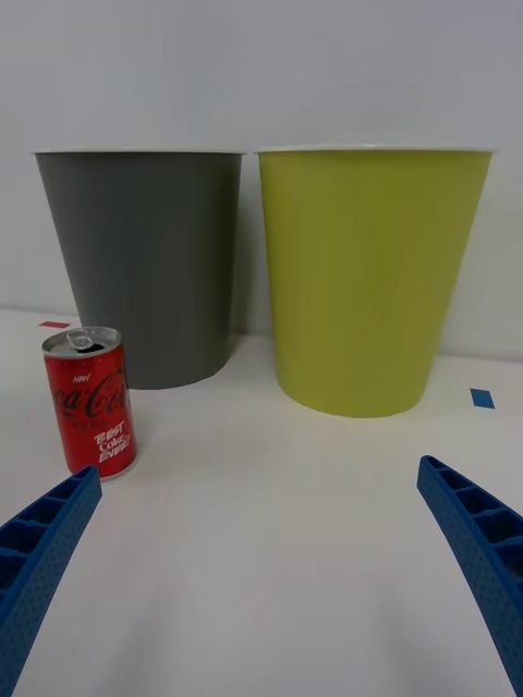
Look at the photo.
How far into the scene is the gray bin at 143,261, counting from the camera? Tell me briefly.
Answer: From the lens, the gray bin at 143,261 is about 38.1 centimeters away.
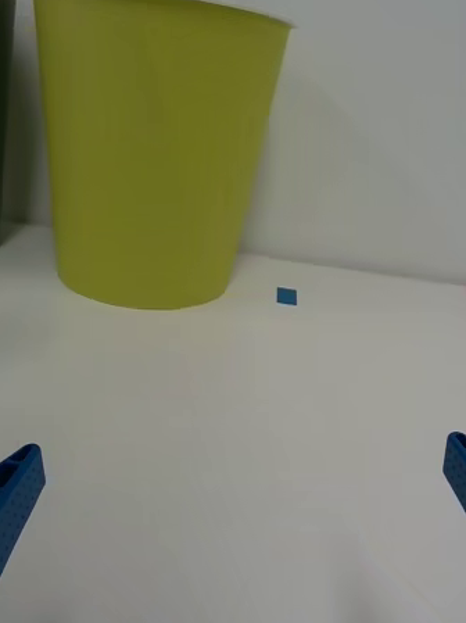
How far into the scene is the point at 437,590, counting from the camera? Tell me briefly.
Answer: From the lens, the point at 437,590 is about 23.7 centimeters away.
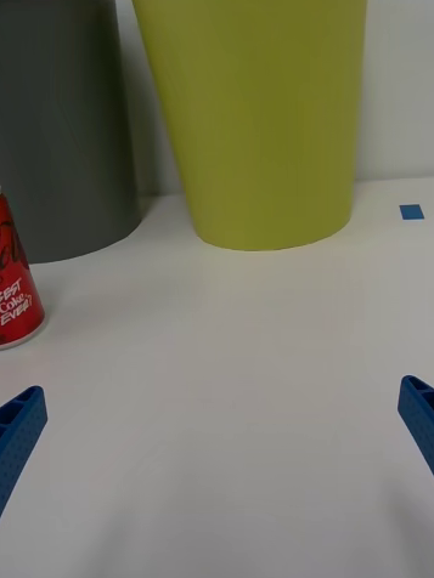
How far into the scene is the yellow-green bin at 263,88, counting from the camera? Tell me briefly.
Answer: From the lens, the yellow-green bin at 263,88 is about 33.7 centimeters away.
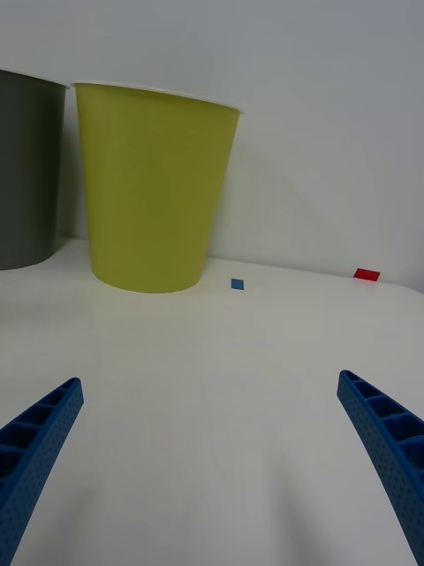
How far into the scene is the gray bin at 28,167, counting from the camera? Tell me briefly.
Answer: From the lens, the gray bin at 28,167 is about 41.0 centimeters away.
